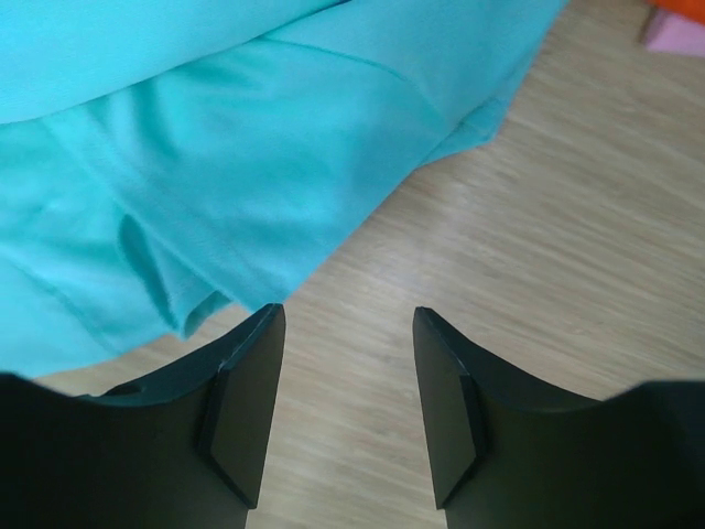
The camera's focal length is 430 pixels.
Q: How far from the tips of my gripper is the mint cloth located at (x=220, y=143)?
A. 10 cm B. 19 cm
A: A. 10 cm
